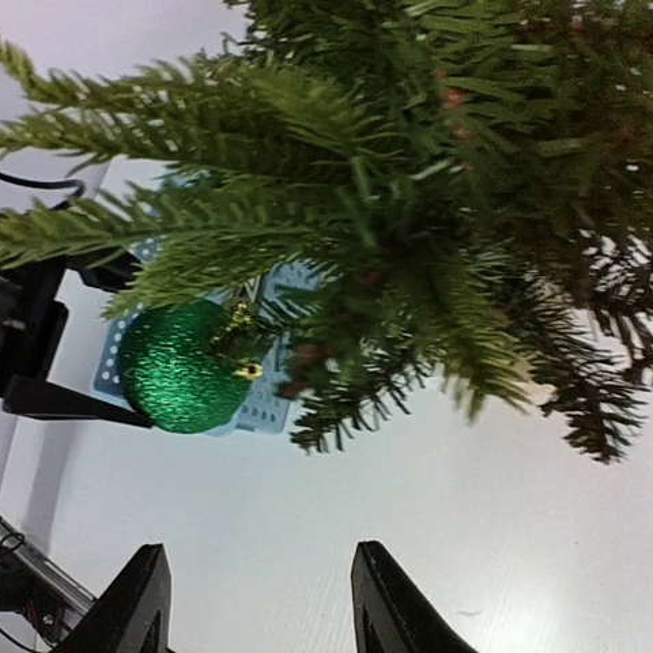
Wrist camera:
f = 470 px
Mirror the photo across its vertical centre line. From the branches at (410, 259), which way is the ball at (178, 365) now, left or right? Right
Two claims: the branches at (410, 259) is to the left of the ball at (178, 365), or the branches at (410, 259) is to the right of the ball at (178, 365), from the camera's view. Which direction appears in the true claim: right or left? Right
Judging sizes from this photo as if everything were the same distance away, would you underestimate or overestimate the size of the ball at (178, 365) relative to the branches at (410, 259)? Underestimate
